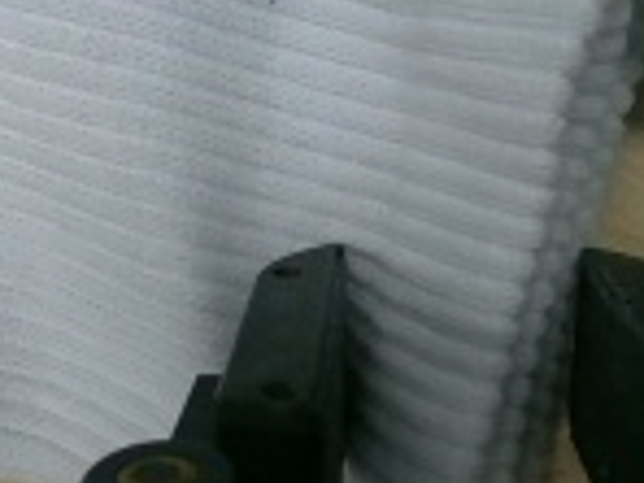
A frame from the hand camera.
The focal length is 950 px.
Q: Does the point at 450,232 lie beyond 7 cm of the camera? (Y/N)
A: Y.
